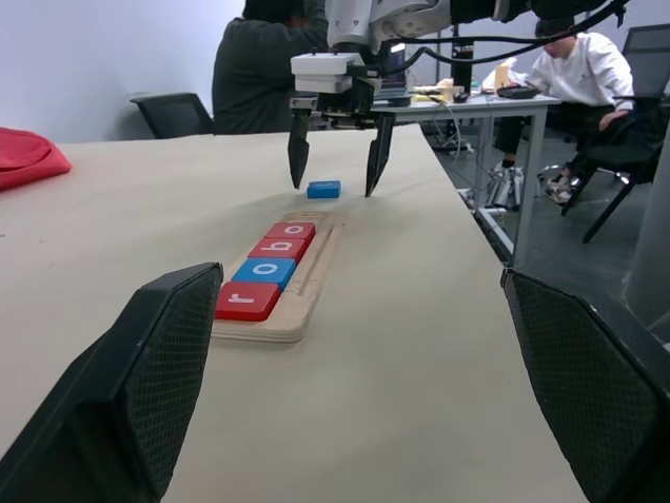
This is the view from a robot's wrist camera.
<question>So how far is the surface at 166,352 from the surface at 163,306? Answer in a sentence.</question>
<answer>A string stretched from the surface at 166,352 to the surface at 163,306 would measure 0.008 metres.</answer>
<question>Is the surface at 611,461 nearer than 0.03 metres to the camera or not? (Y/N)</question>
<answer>N</answer>
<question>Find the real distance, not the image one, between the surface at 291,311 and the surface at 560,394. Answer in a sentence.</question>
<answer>Measured point to point, the surface at 291,311 and the surface at 560,394 are 0.138 metres apart.</answer>
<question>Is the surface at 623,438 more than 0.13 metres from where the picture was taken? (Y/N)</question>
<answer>N</answer>
